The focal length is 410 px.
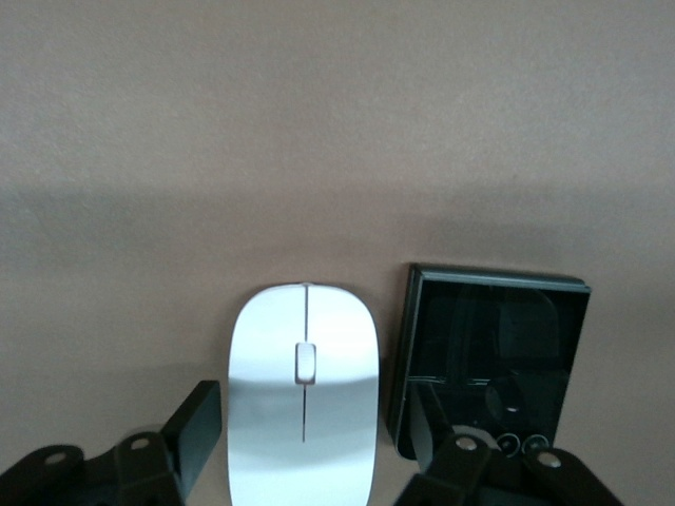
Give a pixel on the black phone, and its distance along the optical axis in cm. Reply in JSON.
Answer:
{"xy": [490, 358], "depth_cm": 16.4}

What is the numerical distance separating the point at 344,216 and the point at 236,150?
0.155 feet

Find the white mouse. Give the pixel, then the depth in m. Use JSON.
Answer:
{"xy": [304, 395], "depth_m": 0.149}

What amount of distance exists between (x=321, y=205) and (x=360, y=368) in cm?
6.3

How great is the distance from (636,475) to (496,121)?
0.605 ft

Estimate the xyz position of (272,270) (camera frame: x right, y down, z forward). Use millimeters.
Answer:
(-27, 5, 160)

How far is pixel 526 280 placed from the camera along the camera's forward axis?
160 mm

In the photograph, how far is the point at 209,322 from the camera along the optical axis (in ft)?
0.530

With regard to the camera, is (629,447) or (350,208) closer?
(350,208)

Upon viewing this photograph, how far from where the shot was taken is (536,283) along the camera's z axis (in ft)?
0.527

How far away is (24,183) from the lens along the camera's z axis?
14.5cm

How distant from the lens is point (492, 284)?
0.158m

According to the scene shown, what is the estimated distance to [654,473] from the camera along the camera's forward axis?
19.9 centimetres

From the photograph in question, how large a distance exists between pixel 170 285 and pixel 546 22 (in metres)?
0.175

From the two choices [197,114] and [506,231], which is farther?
[506,231]

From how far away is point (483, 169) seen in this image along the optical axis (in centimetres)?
16.2

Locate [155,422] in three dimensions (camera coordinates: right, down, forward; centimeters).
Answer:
(-7.6, 6.8, 16.7)

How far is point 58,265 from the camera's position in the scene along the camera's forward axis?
0.497 feet
